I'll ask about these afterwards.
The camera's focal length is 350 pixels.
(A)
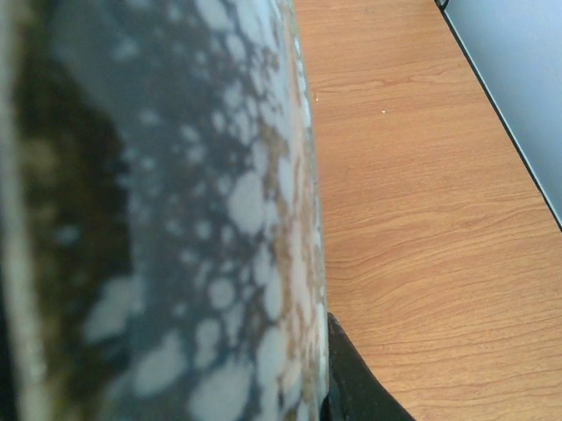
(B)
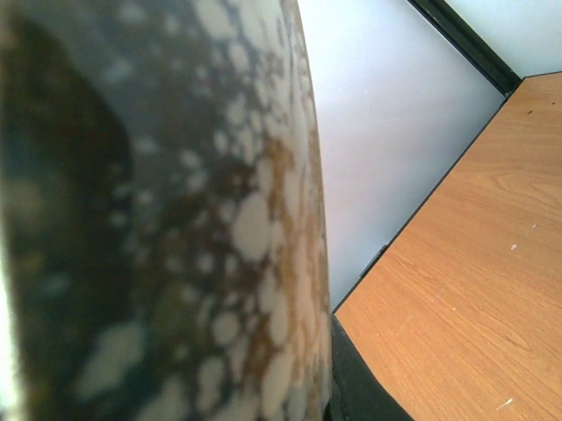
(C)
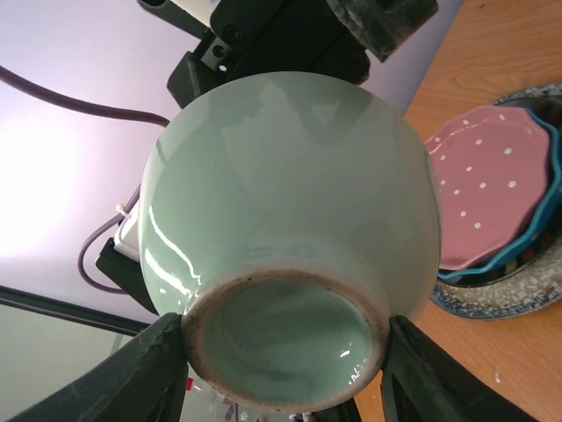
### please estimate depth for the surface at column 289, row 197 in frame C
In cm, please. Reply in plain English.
8.3 cm.

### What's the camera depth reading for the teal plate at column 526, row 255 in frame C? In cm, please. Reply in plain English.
Depth: 30.1 cm.

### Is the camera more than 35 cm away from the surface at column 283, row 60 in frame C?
No.

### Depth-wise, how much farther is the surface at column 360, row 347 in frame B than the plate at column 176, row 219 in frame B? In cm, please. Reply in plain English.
I'd say 50.5 cm.

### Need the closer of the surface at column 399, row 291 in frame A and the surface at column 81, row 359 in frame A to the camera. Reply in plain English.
The surface at column 81, row 359 in frame A is in front.

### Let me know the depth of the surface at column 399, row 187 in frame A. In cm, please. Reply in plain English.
Its depth is about 35.4 cm.

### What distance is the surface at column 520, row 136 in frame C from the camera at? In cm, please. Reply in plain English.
About 33.8 cm from the camera.

